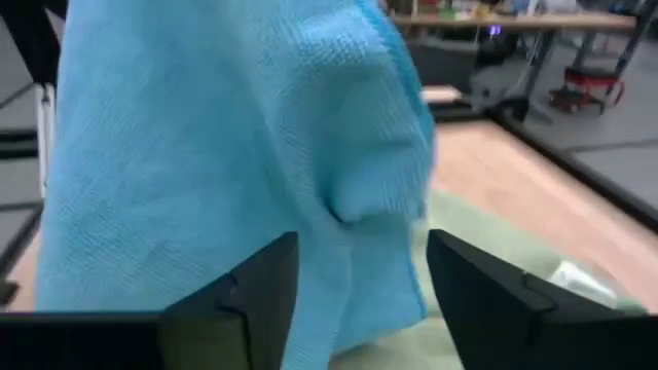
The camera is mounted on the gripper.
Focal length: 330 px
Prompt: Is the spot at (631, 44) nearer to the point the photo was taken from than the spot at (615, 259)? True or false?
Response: false

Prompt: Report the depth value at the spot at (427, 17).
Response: roughly 2080 millimetres

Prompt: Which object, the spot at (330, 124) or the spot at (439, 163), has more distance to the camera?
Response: the spot at (439, 163)

